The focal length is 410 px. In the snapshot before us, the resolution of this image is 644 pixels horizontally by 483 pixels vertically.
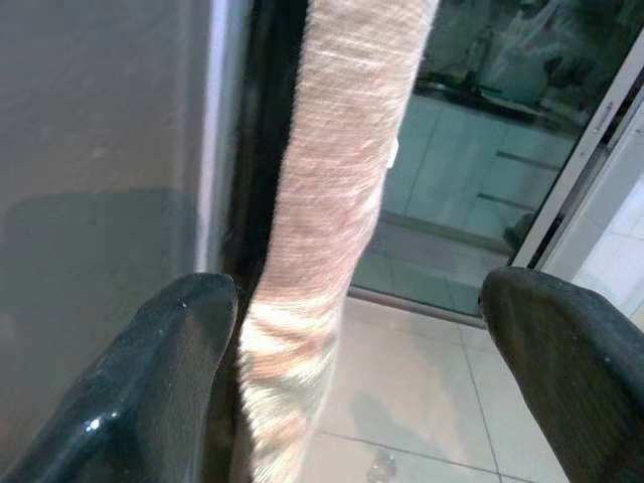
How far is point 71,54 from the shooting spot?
99 mm

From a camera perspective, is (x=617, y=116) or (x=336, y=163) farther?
(x=617, y=116)

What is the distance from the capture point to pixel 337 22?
0.298ft

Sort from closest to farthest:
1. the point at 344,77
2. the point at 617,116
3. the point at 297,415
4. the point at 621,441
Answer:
1. the point at 621,441
2. the point at 344,77
3. the point at 297,415
4. the point at 617,116

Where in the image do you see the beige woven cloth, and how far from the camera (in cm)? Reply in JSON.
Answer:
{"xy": [338, 202], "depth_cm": 11.5}

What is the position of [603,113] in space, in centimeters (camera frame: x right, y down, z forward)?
(78.2, -36.5, 112.7)

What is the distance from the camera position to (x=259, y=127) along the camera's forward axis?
0.105 meters

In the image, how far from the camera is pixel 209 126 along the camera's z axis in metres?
0.105

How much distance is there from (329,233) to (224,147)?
0.038m

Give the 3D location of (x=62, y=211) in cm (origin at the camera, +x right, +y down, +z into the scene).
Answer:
(-7.9, -1.0, 12.4)

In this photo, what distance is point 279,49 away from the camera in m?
0.095

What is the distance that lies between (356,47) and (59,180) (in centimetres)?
9.1

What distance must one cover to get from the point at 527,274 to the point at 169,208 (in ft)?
0.313

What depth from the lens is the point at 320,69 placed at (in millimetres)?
95

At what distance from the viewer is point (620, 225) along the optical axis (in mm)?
1114

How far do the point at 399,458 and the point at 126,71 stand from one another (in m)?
1.084

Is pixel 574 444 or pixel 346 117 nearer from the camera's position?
pixel 574 444

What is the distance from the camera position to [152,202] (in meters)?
0.119
